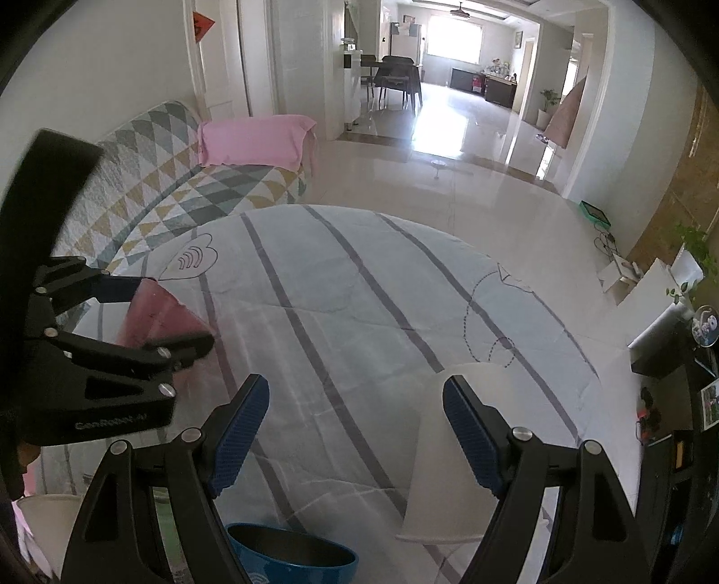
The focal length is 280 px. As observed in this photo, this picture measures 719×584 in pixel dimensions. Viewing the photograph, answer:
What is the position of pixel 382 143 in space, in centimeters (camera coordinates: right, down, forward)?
(24.7, -145.8, 214.8)

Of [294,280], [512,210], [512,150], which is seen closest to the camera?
[294,280]

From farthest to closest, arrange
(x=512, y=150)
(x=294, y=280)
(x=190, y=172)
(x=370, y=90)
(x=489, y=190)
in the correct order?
(x=370, y=90) → (x=512, y=150) → (x=489, y=190) → (x=190, y=172) → (x=294, y=280)

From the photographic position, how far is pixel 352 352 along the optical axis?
183 mm

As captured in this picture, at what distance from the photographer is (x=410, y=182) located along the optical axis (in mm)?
1720

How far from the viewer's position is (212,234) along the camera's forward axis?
0.255 metres

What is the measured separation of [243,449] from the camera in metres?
0.082

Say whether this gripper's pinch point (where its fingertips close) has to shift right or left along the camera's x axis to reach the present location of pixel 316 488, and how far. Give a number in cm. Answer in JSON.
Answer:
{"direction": "left", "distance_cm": 2.3}

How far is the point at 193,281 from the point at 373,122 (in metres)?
3.068

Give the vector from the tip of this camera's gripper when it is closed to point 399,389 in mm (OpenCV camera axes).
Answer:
(27, 14, 38)

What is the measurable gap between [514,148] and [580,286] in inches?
85.34

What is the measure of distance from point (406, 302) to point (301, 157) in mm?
1075

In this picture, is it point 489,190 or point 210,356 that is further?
point 489,190

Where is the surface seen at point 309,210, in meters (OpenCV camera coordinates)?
(-0.046, -0.101, 0.274)

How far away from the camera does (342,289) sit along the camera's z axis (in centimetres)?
21.4

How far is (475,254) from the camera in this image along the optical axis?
0.239 meters

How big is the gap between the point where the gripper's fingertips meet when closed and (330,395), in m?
0.043

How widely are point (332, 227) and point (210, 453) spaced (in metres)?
0.227

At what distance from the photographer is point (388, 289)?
21.4cm

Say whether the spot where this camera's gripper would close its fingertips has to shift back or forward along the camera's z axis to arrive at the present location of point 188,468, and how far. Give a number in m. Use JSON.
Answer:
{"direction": "back", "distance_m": 0.074}

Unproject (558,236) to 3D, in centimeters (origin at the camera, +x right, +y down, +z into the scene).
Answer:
(136.5, -47.9, 143.8)

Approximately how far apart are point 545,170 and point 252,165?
2.808 metres

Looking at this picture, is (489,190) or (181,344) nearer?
(181,344)

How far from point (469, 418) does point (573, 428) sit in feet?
0.463

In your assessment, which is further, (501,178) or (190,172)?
(501,178)

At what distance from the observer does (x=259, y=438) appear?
5.82 inches

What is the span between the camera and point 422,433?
0.126 metres
